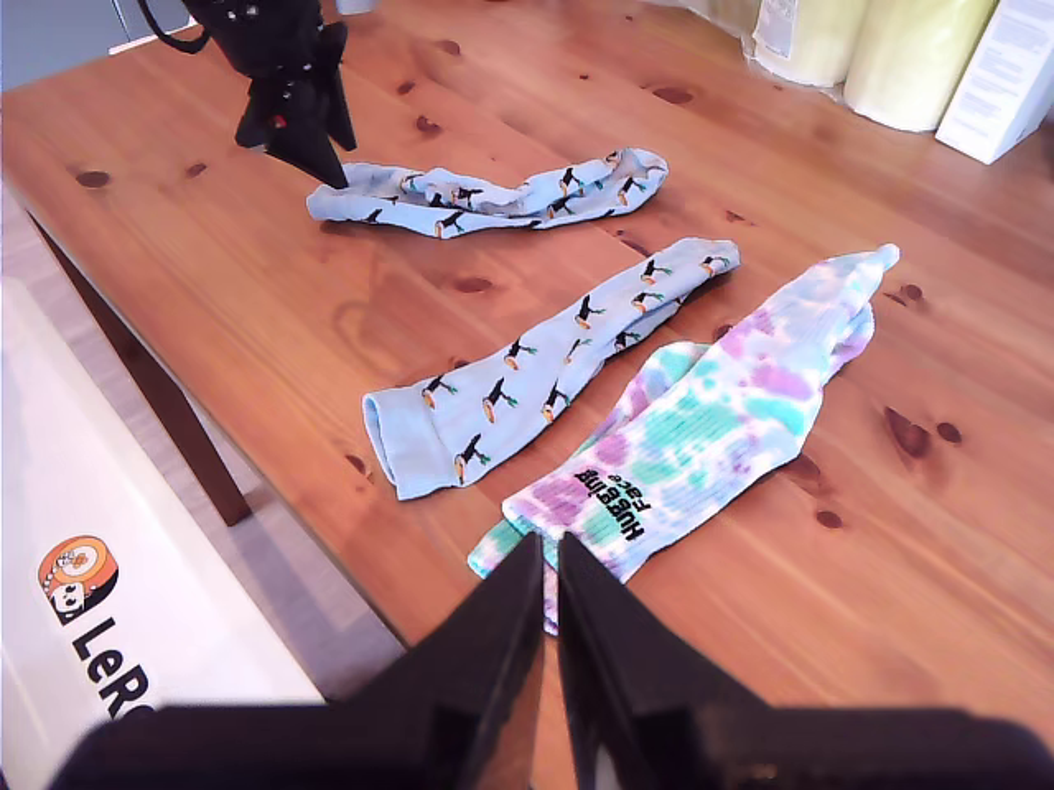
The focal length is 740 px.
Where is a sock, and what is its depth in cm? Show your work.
Location: (440, 204)
Edge pixels: (307, 205), (659, 186)
Apparent size = sqrt((659 - 307)**2 + (205 - 186)**2) = 353 px
Actual size ~ 27.9 cm
Depth = focal length * actual size / apparent size = 740 * 27.9 / 353 = 58.5 cm
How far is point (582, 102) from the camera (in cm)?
71.6
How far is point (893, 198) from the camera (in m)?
0.62
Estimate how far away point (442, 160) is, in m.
0.65
